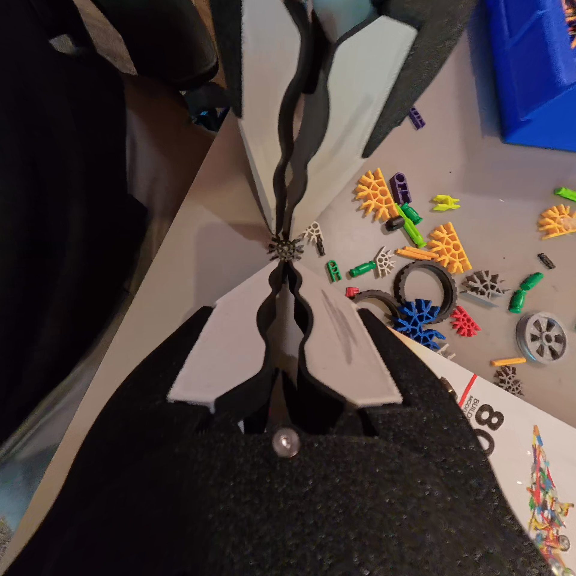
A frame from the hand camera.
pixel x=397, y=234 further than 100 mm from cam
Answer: Yep
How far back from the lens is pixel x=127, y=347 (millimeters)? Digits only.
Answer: 139
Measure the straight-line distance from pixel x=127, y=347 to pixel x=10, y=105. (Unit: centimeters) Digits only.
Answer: 14.6
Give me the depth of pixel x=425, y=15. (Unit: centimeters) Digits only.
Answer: 7.8
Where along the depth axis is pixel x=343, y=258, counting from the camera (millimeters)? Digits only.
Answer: 167
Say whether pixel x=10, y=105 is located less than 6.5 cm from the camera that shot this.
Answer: Nope
